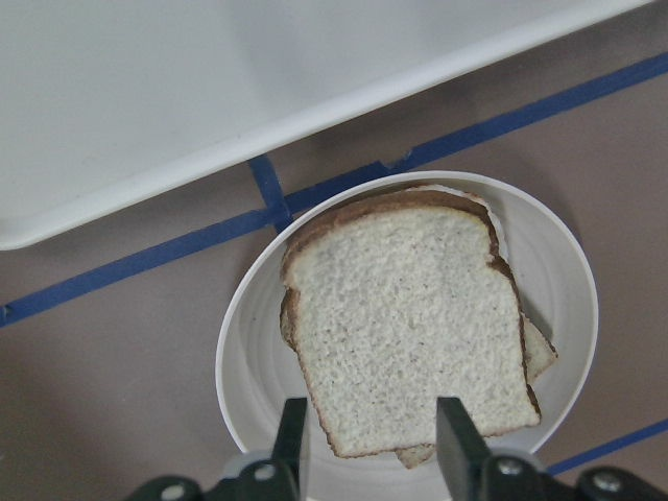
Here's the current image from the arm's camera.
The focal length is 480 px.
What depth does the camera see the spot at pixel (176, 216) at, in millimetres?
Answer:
225 mm
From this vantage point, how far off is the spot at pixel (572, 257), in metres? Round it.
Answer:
0.24 m
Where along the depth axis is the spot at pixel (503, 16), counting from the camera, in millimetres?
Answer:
215 mm
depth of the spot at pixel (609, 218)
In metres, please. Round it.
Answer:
0.26 m
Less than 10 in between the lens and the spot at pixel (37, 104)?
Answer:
Yes
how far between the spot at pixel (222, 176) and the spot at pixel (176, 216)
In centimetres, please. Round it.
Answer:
3 cm
